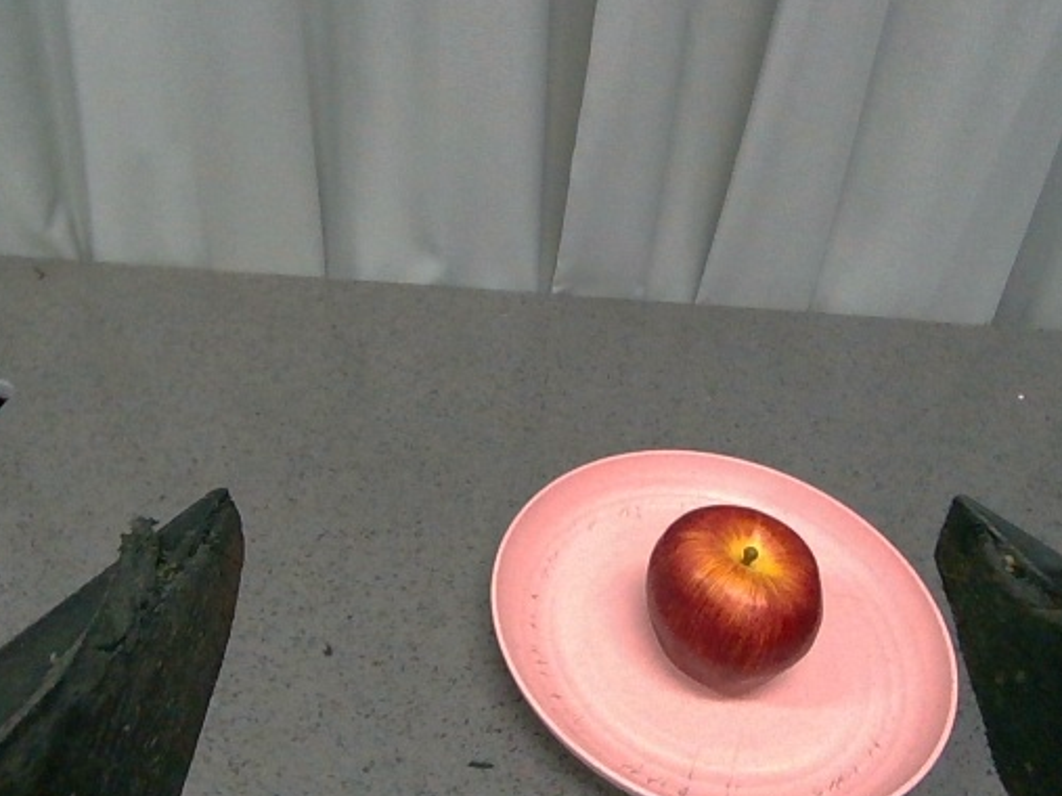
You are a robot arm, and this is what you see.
Input: Can you tell whether the apple at (738,595) is broader than 20 cm? Write 1 for yes and 0 for no.
Output: 0
Input: Report the depth value at the apple at (738,595).
Output: 36.4 cm
